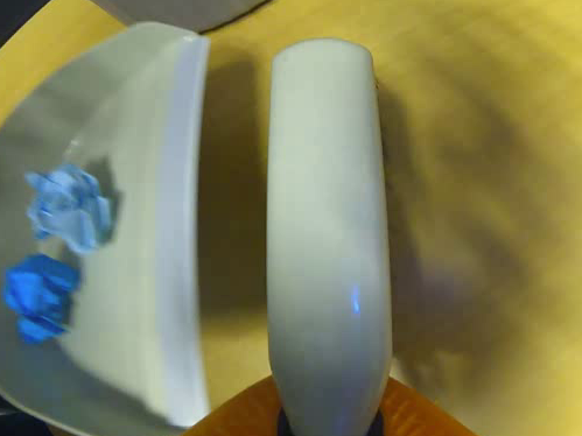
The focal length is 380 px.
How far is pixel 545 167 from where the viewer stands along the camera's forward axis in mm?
155

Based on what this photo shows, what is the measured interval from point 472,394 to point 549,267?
80 mm

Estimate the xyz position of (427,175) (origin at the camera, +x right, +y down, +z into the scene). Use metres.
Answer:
(0.068, -0.024, 0.176)

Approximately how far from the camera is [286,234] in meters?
0.106

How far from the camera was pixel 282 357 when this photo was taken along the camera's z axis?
0.321 feet

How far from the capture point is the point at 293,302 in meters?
0.099

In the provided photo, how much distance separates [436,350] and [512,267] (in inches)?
2.28

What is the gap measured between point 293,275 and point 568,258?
0.139 m

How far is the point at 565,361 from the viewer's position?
131 millimetres

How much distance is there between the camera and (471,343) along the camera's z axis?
0.152 meters

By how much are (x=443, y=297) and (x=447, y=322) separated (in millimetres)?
14

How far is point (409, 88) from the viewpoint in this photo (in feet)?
0.616

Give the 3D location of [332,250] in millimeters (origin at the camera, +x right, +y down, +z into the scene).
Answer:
(11, 10, 100)

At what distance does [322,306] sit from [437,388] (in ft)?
0.351

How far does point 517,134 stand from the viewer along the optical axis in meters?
0.163

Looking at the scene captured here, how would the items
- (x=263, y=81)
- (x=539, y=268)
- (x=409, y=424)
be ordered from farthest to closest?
(x=263, y=81)
(x=539, y=268)
(x=409, y=424)

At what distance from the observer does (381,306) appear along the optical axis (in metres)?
0.100

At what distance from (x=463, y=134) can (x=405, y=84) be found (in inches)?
1.86

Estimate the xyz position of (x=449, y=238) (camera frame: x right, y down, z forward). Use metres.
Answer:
(0.076, 0.011, 0.166)

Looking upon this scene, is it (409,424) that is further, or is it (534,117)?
(534,117)

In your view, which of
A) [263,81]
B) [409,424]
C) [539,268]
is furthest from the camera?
[263,81]

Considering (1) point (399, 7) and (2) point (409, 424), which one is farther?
(1) point (399, 7)

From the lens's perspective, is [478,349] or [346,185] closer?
[346,185]
